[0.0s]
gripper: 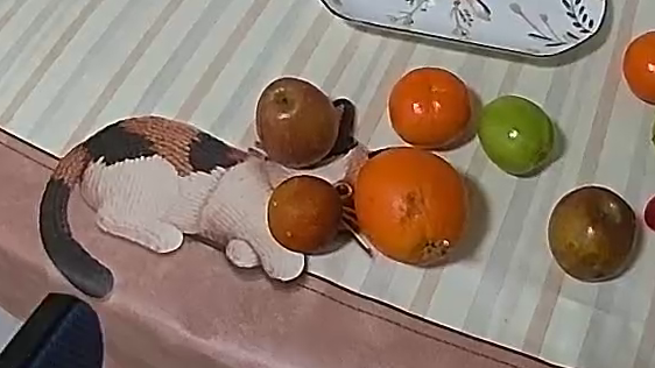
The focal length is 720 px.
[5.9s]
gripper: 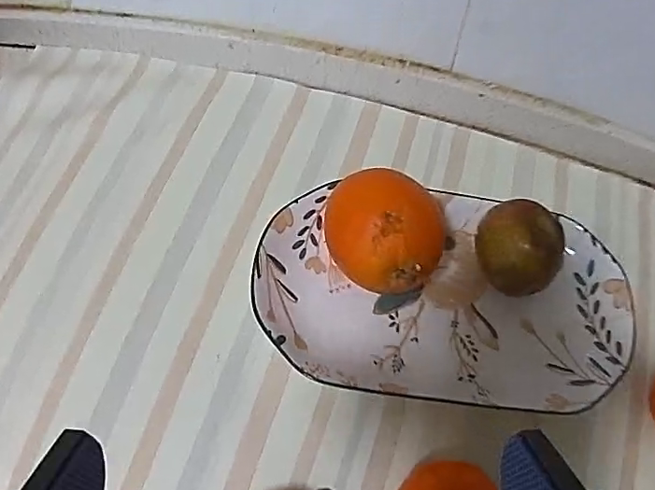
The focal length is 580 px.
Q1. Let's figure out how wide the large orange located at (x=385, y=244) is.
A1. 3 inches

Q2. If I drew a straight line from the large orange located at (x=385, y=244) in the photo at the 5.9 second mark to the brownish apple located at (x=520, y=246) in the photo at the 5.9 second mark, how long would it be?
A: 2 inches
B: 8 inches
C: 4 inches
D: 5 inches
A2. C

